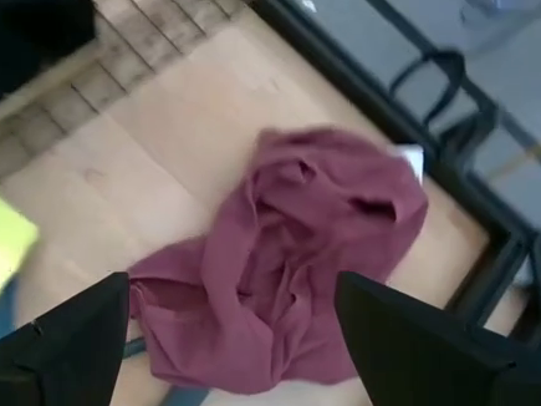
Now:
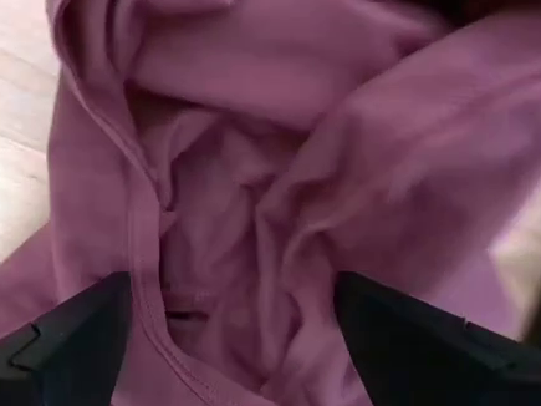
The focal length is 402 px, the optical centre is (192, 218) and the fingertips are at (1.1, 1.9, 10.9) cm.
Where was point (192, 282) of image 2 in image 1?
[251, 279]
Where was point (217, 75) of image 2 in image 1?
[289, 204]
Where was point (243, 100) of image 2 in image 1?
[295, 214]
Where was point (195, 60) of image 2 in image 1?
[285, 197]
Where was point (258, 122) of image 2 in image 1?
[296, 223]
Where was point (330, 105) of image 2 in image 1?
[324, 224]
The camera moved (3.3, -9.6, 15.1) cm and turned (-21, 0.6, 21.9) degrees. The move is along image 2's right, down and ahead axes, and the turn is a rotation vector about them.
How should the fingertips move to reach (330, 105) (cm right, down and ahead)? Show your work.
Match in image 1: (324, 224)
Lens distortion: small
Corrected for the turn = (324, 224) rotated by (21, -0.6, -21.9) degrees = (293, 19)
Parallax in y = 19 - 105 = -86 px
Pixels from centre = 19 - 218 = -199 px
Depth = (focal length · move down - pixels from centre · move ahead) / parallax = (402 · (-9.6) - (-199) · 15.1) / (-86) = (-3859.2 - (-3004.9)) / (-86) = -854.3 / (-86) = 9.9 cm
Right of the camera = (x - centre x) · depth / focal length = (330 - 192) · 9.9 / 402 = 3.4 cm
Down from the camera = (y - centre y) · depth / focal length = (105 - 218) · 9.9 / 402 = -2.8 cm
Offset = (right, down, depth) - fingertips = (3.4, -2.8, 9.9) - (1.1, 1.9, 10.9) = (2.3, -4.7, -1.0) cm
Between the fingers? no
